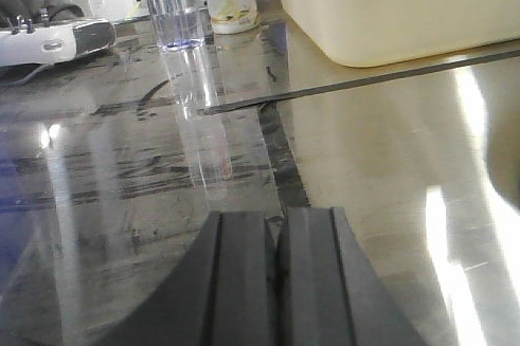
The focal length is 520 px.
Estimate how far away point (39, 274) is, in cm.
26.4
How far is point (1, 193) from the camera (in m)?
0.35
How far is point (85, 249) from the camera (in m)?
0.28
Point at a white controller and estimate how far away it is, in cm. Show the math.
Position in the image: (64, 41)
Edge pixels: (39, 24), (42, 63)
Span in pixels = √((42 − 39)² + (63 − 24)²) = 39 px
Real span ≈ 4.6 cm
Depth = focal length × real span / span in pixels = 520 × 4.6 / 39 = 61.3 cm
